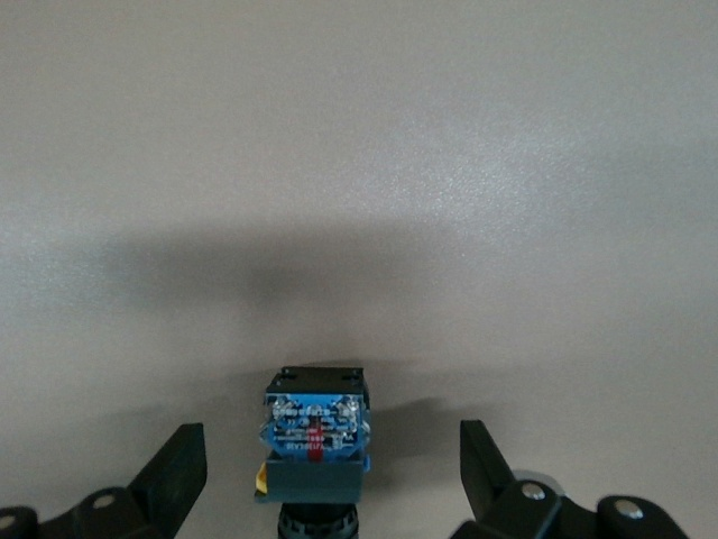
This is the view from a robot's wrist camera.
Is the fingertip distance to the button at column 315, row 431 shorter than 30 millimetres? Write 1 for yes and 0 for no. 1
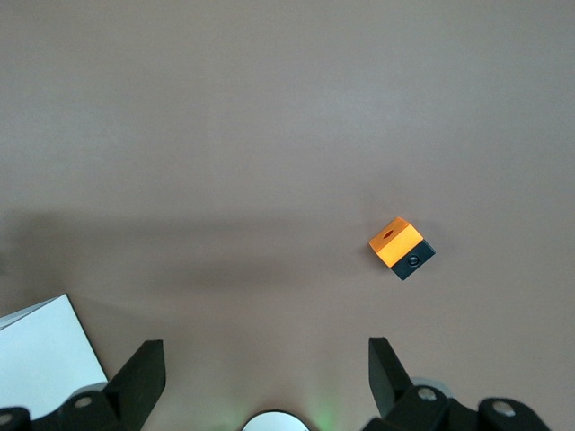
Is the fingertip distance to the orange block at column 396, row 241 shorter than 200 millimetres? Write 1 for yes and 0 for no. 0
